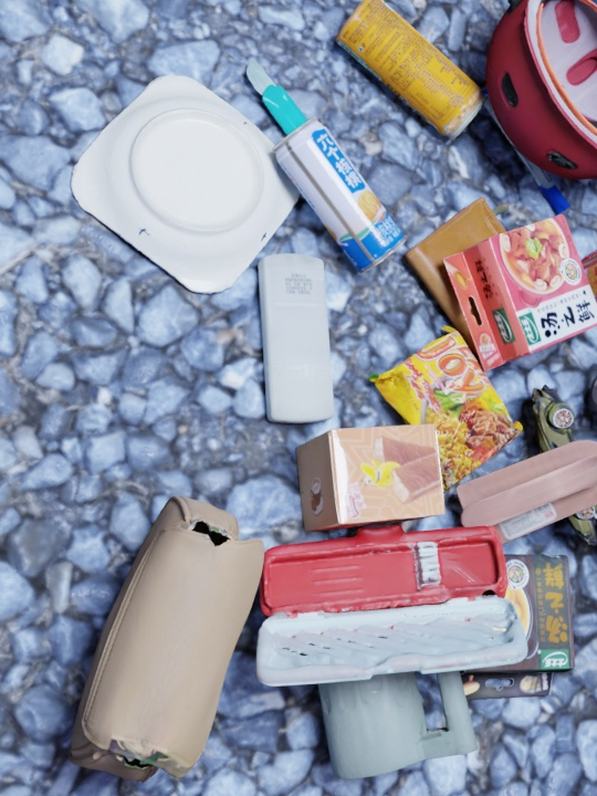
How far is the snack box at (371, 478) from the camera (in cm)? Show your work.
Endpoints: (298, 478), (442, 478)
True size ≈ 12.1 cm
Size in the image = 442 - 298 = 144 px
Focal length ≈ 1010 px
Distance = focal length * true size / size in the image = 1010 * 12.1 / 144 = 84.9 cm
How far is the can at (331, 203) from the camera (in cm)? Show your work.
Endpoints: (292, 132), (383, 260)
True size ≈ 14.0 cm
Size in the image = sqrt((383 - 292)^2 + (260 - 132)^2) = 157 px
Distance = focal length * true size / size in the image = 1010 * 14.0 / 157 = 90.1 cm
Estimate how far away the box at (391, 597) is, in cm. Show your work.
Endpoints: (256, 643), (520, 618)
True size ≈ 20.8 cm
Size in the image = sqrt((520 - 256)^2 + (643 - 618)^2) = 265 px
Distance = focal length * true size / size in the image = 1010 * 20.8 / 265 = 79.3 cm
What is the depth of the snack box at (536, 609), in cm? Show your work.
Endpoints: (518, 555), (518, 696)
True size ≈ 12.7 cm
Size in the image = 696 - 555 = 141 px
Distance = focal length * true size / size in the image = 1010 * 12.7 / 141 = 91.0 cm
